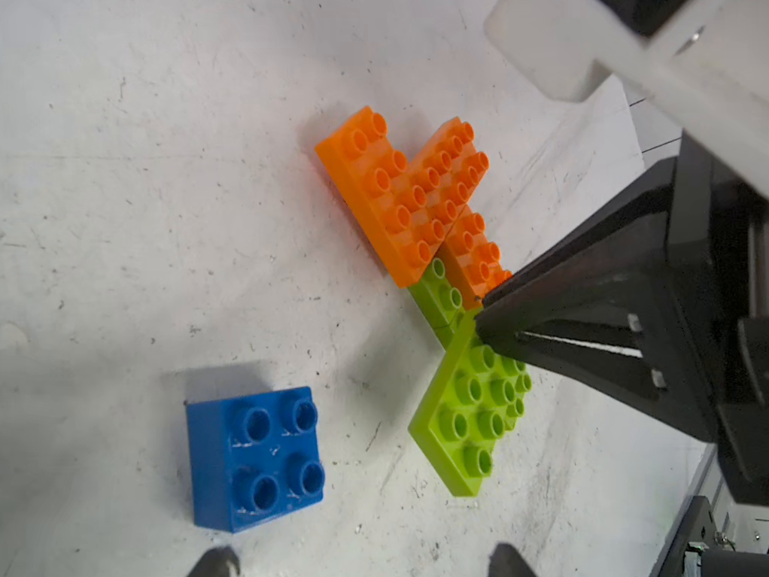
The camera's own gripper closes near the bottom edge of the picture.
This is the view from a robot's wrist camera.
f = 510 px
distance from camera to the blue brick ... 13.5 cm
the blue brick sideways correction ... 2.0 cm left
